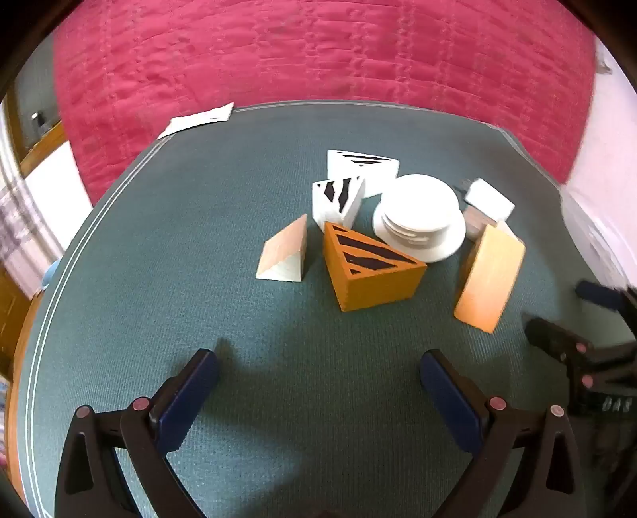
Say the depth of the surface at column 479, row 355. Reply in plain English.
That's 4.5 inches.
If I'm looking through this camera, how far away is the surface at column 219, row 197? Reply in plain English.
That's 8.0 inches.
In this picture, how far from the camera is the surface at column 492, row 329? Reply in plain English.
4.7 inches, roughly.
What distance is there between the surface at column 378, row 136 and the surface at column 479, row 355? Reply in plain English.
Roughly 11.4 inches in a straight line.
